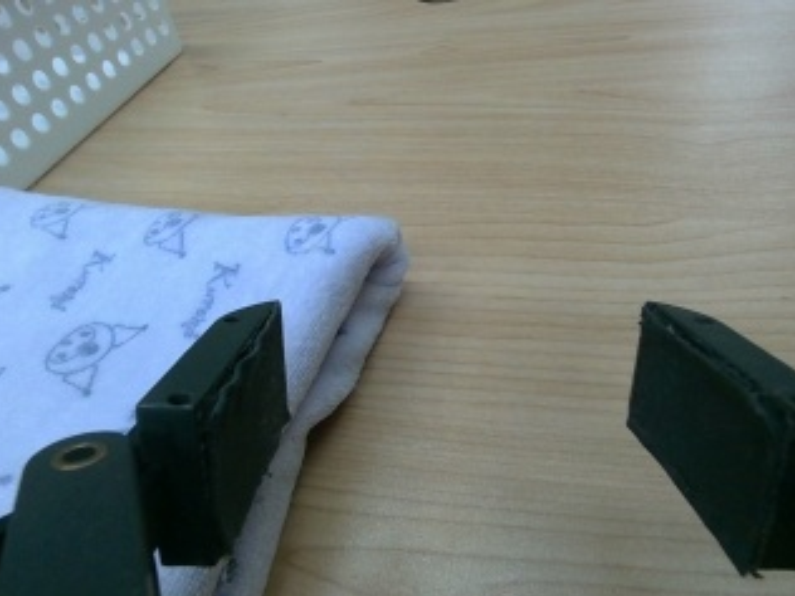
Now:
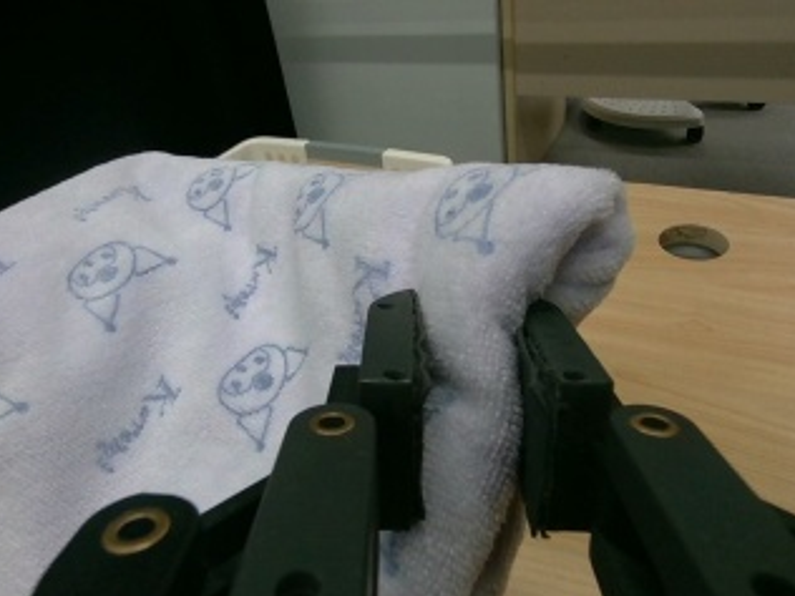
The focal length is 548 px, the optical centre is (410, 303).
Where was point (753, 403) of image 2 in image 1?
[490, 94]
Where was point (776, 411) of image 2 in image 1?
[512, 95]
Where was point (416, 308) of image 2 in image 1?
moved
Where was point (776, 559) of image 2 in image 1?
on the gripper
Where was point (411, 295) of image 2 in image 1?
moved
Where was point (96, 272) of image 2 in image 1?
moved
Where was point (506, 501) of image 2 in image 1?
on the gripper
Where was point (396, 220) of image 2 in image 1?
moved
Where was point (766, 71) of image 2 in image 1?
out of view
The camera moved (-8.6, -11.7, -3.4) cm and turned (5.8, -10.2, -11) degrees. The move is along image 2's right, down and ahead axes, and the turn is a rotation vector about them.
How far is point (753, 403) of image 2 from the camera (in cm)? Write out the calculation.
In image 1: (490, 94)
Lens distortion: small
Without the rotation = (490, 94) rotated by (-5.8, 10.2, 11) degrees = (623, 175)
Parallax in y = 175 - 403 = -228 px
Pixels from centre = 175 - 303 = -128 px
Depth = (focal length · move down - pixels from centre · move ahead) / parallax = (548 · (-11.7) - (-128) · (-3.4)) / (-228) = (-6411.6 - 435.2) / (-228) = -6846.8 / (-228) = 30.0 cm
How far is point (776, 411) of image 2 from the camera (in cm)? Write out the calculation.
In image 1: (512, 95)
Lens distortion: small
Without the rotation = (512, 95) rotated by (-5.8, 10.2, 11) degrees = (646, 179)
Parallax in y = 179 - 411 = -232 px
Pixels from centre = 179 - 303 = -124 px
Depth = (focal length · move down - pixels from centre · move ahead) / parallax = (548 · (-11.7) - (-124) · (-3.4)) / (-232) = (-6411.6 - 421.6) / (-232) = -6833.2 / (-232) = 29.5 cm
